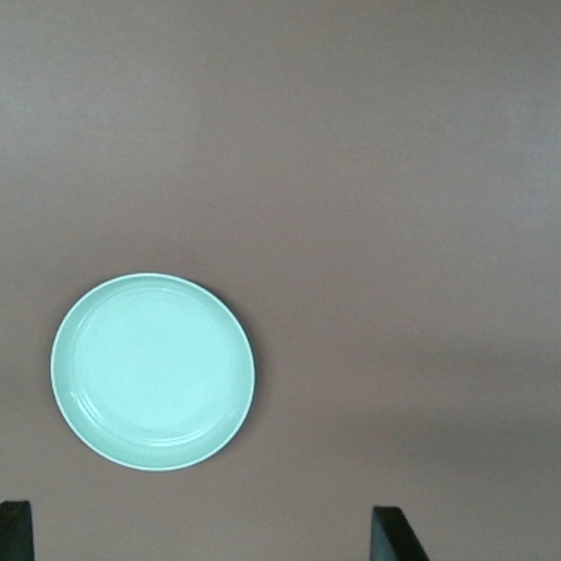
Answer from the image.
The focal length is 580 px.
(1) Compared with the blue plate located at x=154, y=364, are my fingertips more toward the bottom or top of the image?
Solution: Bottom
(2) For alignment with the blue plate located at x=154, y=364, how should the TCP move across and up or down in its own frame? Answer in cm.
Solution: Left 7.6 centimeters; down 4.5 centimeters
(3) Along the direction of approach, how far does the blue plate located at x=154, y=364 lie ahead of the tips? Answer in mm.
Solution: 412 millimeters
